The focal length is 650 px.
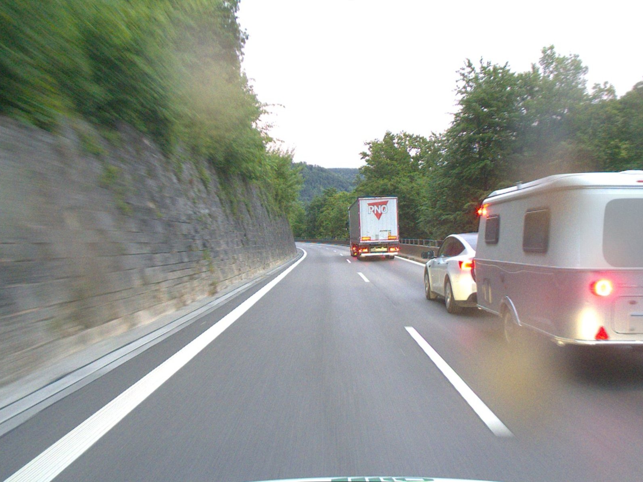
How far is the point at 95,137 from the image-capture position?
12.1 metres

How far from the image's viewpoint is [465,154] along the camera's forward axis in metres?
64.7

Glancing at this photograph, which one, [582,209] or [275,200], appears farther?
[275,200]

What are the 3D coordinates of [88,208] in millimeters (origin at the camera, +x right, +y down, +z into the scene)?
(-3773, -498, 10663)

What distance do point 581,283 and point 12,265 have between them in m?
6.25

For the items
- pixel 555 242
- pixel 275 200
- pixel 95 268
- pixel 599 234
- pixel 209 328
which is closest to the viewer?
pixel 599 234

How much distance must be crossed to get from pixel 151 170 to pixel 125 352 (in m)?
7.25

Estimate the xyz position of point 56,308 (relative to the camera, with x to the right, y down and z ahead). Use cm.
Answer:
(-337, 81, 841)

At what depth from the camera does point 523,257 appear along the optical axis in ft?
26.7

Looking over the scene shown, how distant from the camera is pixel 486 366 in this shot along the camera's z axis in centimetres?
780

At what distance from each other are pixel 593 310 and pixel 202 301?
11.8 metres

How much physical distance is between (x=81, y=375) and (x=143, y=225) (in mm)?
6283

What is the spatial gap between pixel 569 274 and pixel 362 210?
112ft

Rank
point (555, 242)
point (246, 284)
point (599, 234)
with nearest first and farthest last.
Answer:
1. point (599, 234)
2. point (555, 242)
3. point (246, 284)

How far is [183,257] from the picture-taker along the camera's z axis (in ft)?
52.9

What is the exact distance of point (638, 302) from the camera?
5753 millimetres

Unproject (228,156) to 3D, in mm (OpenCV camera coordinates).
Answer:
(-3809, -3289, 26612)

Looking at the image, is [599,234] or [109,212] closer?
[599,234]

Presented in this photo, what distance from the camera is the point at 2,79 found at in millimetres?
9237

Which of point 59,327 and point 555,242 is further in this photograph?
point 59,327

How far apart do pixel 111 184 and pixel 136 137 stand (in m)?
3.48

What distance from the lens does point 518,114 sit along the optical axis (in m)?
62.0

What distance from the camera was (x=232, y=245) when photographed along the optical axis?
80.2 feet
